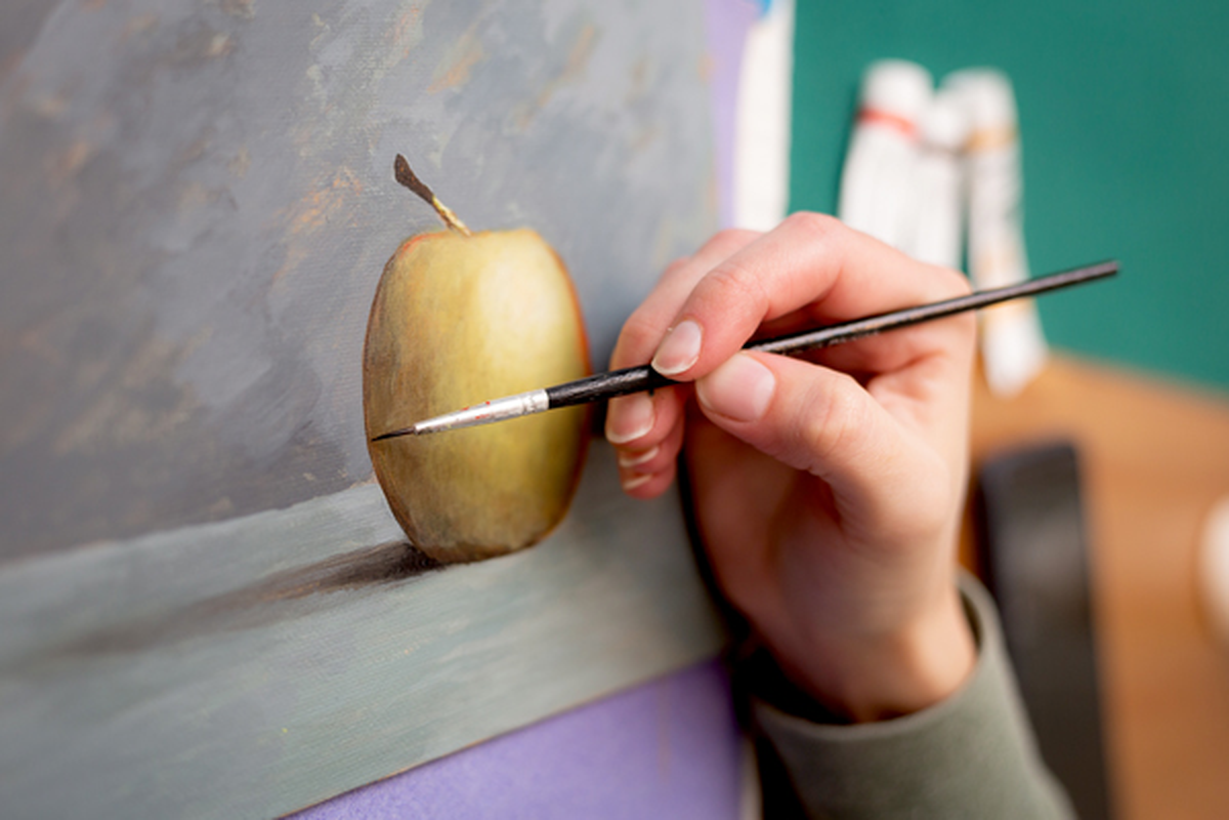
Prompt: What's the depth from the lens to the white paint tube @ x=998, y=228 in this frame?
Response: 38.4 cm

